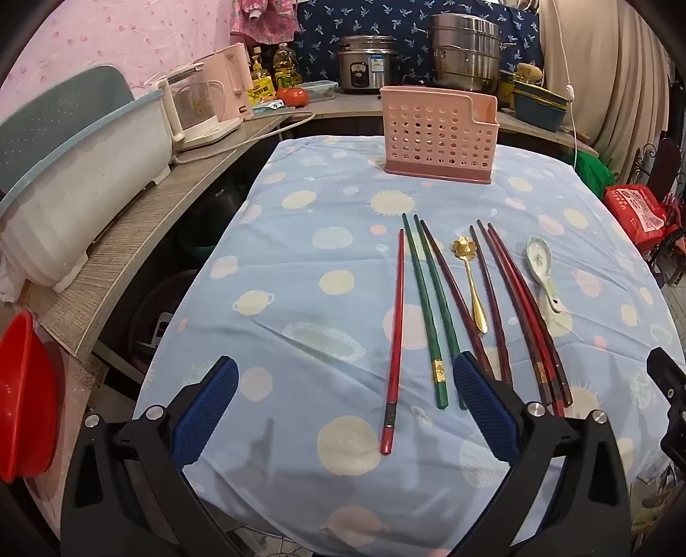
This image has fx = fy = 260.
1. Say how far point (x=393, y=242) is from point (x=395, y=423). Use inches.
7.7
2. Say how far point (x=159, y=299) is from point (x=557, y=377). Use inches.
30.0
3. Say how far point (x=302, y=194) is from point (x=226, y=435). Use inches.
13.4
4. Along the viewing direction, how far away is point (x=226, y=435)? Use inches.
6.6
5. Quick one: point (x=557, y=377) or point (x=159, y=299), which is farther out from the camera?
point (x=159, y=299)
